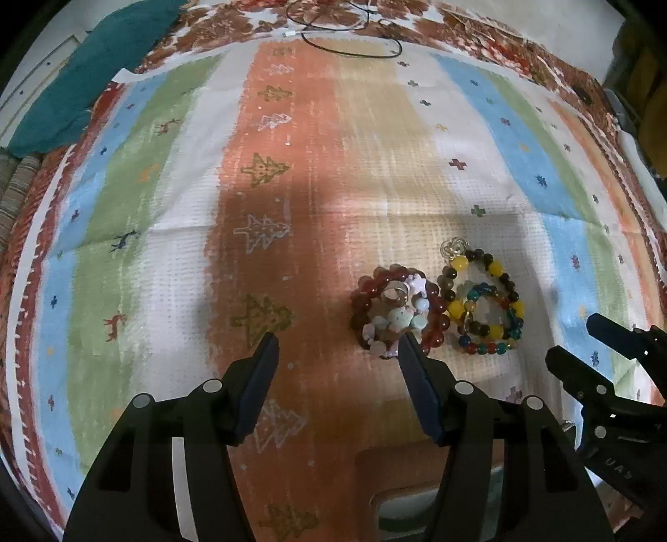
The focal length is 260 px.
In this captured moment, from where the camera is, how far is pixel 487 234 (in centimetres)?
20.1

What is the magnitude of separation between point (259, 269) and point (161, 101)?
1.117 feet

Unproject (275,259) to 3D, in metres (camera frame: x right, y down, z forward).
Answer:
(-0.045, -0.011, 0.180)

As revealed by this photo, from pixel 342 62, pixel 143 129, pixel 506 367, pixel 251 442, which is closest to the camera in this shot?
pixel 251 442

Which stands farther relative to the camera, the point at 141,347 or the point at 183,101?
the point at 183,101

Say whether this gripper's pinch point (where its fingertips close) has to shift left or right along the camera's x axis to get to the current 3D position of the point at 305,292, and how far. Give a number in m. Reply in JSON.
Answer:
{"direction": "left", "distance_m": 0.022}

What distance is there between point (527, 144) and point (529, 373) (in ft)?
1.027

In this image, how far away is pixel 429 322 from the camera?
0.174 m

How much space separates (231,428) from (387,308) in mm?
135

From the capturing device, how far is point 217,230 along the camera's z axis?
0.599 feet

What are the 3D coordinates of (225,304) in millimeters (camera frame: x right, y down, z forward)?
(-77, 20, 165)

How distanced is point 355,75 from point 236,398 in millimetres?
375

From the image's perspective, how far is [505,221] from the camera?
20.6cm

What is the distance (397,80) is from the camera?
27.6 centimetres

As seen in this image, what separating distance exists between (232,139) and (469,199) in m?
0.239

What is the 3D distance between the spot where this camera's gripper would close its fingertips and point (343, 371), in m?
0.040

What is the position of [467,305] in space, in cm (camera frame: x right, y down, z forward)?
(9.9, 2.4, 17.8)

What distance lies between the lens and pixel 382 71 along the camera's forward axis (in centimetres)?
28.2

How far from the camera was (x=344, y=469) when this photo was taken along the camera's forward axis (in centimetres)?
13.4

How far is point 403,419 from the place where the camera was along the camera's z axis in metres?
0.152

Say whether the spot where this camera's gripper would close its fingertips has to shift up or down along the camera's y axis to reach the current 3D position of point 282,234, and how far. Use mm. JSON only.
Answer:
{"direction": "up", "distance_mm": 65}

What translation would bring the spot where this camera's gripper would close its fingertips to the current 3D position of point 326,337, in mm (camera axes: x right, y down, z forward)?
(-7, 6, 35)

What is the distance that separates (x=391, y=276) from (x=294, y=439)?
131 millimetres

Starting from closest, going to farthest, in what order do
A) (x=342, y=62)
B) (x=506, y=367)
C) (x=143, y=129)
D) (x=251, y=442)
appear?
1. (x=251, y=442)
2. (x=506, y=367)
3. (x=143, y=129)
4. (x=342, y=62)

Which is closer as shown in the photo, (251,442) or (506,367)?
(251,442)

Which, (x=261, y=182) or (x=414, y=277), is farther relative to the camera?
(x=261, y=182)

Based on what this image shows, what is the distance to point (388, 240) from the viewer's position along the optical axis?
193 mm
